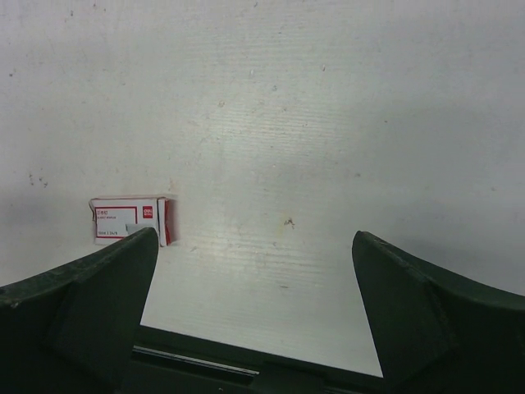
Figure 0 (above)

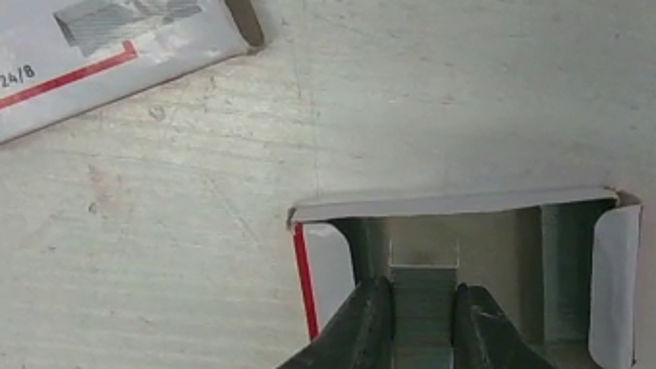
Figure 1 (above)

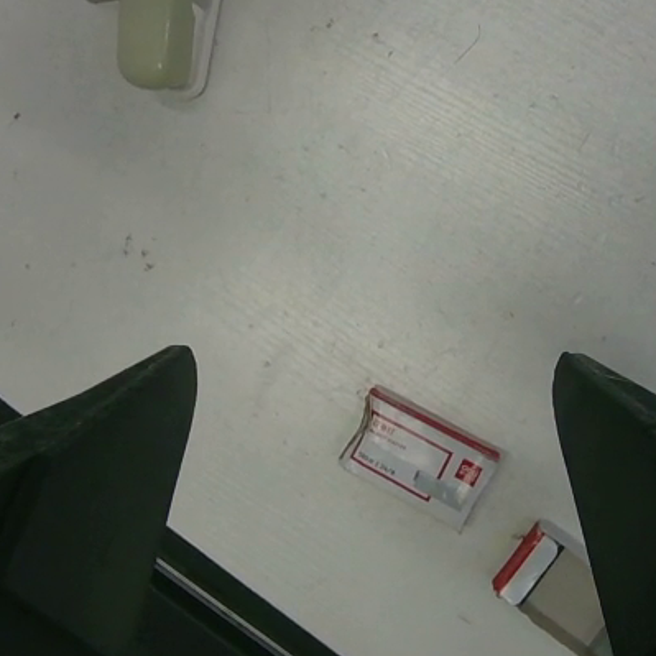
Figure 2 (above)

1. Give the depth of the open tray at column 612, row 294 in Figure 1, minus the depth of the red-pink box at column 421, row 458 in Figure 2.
-0.14 m
